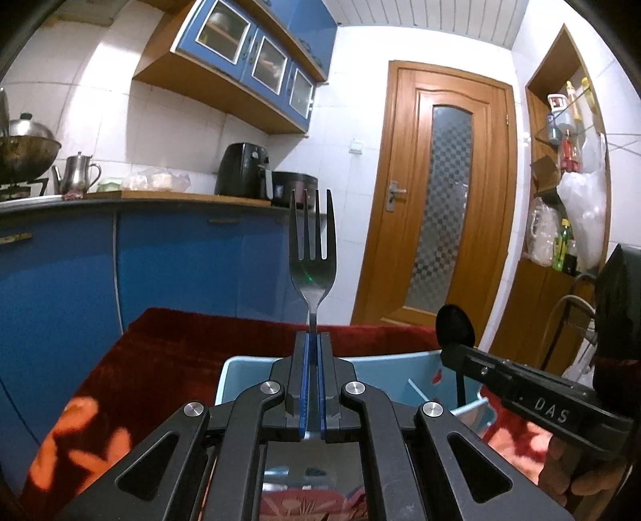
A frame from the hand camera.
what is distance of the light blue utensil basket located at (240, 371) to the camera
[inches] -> 5.2 inches
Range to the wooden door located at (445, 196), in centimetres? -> 123.5 centimetres
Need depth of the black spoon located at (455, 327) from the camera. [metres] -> 0.147 metres
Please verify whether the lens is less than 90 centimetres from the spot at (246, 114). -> no
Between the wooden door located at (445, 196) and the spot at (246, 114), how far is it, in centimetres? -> 122.4 centimetres
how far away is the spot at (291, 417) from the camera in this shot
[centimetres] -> 6.9 centimetres
